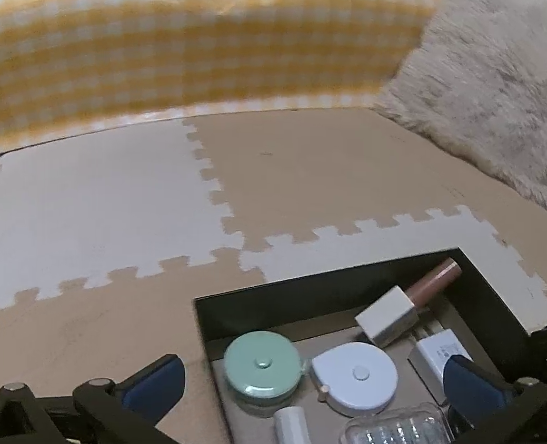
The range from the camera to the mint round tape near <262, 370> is 23cm.
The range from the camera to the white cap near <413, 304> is 26cm.
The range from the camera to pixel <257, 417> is 23cm.
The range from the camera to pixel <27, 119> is 47cm.
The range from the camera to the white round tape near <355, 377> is 24cm.
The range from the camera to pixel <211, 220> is 39cm.
